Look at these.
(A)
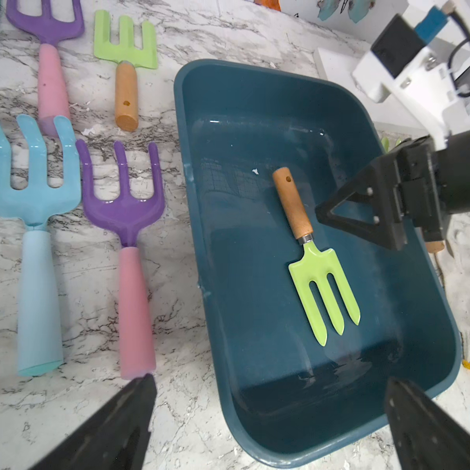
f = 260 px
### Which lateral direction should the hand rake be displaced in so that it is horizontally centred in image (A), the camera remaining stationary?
left

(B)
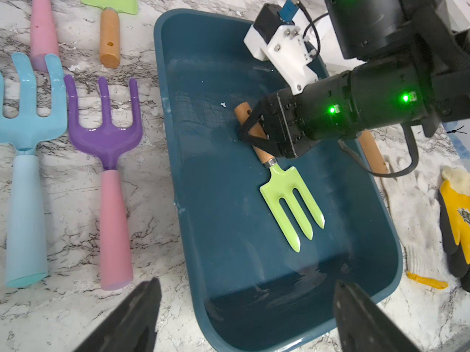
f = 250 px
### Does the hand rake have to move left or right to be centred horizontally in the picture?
right

